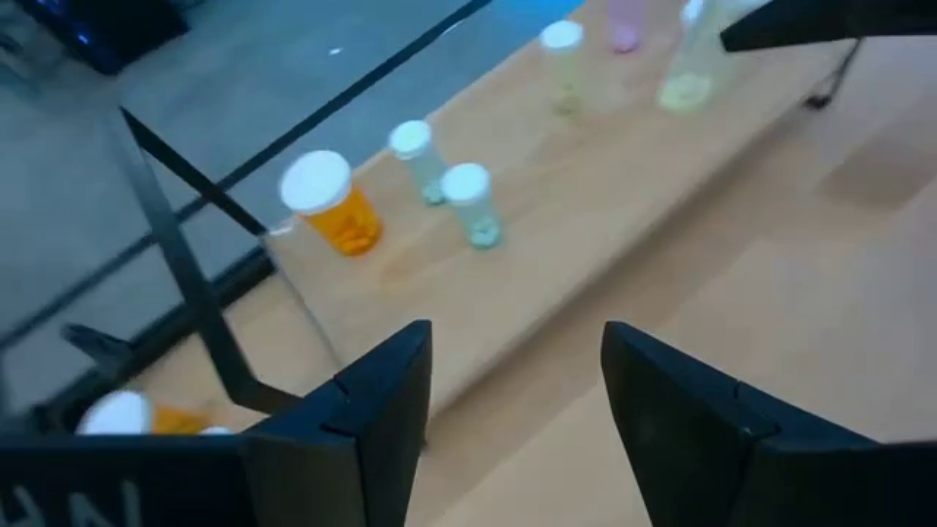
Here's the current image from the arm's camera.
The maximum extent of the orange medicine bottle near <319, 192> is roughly 8 cm.
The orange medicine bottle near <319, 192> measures 4 cm across.
